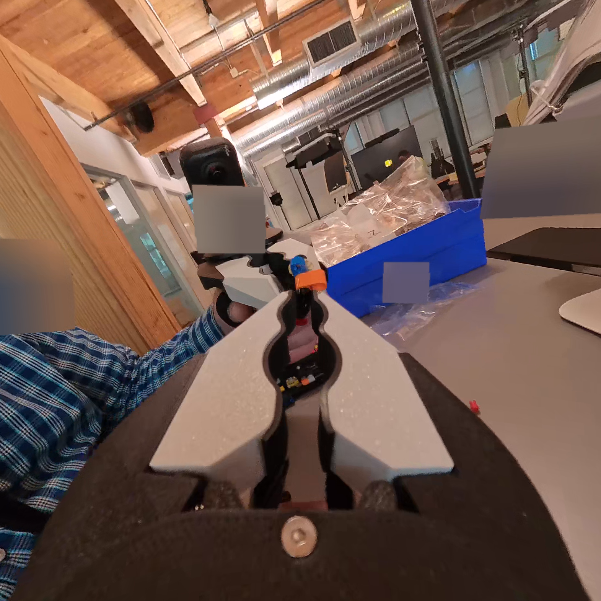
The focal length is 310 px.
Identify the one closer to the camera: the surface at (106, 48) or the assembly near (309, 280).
assembly near (309, 280)
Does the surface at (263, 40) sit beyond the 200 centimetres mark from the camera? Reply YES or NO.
YES
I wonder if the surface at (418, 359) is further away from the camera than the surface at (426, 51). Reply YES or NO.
NO
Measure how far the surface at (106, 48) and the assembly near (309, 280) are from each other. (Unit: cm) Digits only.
487.7
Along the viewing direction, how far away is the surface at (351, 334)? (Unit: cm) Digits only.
10.2
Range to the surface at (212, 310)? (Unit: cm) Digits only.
34.8
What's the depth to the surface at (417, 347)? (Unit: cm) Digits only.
35.5
